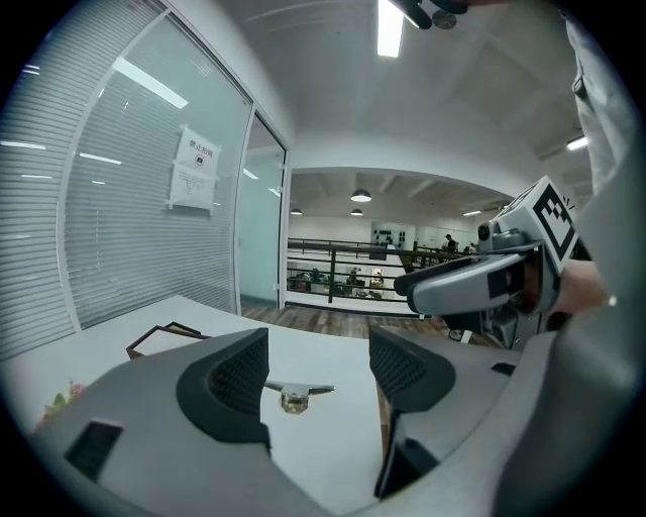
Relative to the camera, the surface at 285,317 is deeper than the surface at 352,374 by 5.3 feet.
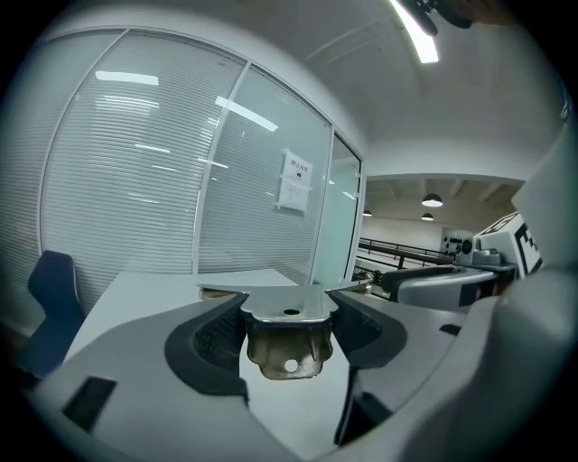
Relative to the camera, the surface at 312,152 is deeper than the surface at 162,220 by 2.1 feet.
